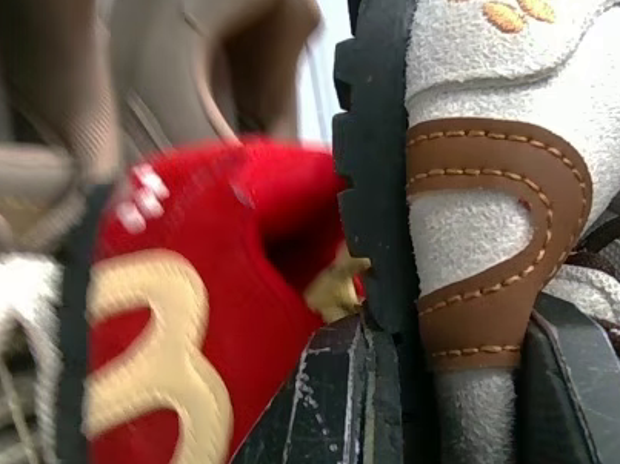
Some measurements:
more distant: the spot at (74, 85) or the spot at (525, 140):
the spot at (74, 85)
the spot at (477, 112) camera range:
8.1 centimeters
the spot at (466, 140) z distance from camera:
8.0 centimeters
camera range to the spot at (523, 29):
8.3 centimeters
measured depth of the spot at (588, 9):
8.7 centimeters
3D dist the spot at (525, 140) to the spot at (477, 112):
0.7 centimeters
